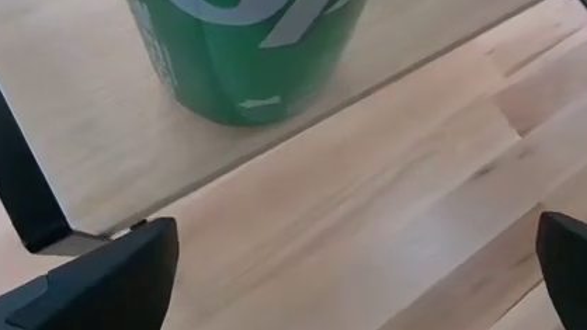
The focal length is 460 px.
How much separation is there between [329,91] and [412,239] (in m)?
0.17

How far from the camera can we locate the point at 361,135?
324 millimetres

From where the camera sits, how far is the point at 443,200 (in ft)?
1.04

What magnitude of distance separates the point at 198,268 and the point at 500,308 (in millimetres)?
203

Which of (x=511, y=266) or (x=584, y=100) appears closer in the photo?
(x=511, y=266)

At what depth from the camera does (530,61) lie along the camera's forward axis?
14.04 inches

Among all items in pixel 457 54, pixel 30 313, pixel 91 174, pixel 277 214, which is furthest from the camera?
pixel 457 54

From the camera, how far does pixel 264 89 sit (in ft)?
0.41

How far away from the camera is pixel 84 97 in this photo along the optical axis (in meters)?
0.16

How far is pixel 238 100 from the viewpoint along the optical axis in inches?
5.19

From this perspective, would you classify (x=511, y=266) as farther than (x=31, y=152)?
Yes

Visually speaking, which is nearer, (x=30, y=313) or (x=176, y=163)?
(x=30, y=313)

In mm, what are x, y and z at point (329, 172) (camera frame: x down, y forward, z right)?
(5, 314, 25)

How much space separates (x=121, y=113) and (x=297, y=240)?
16.9 centimetres

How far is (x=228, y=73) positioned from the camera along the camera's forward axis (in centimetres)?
11.5

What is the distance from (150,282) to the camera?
0.301ft

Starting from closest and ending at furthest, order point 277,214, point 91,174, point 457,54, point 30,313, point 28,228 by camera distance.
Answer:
point 30,313 < point 28,228 < point 91,174 < point 277,214 < point 457,54

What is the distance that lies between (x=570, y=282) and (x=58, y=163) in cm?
14.8

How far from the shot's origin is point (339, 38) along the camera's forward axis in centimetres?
11.5

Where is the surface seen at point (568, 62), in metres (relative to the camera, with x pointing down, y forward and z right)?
(-0.084, 0.361, 0.224)

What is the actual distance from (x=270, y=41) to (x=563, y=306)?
0.08m

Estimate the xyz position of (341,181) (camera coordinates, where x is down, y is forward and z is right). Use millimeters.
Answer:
(11, 313, 34)
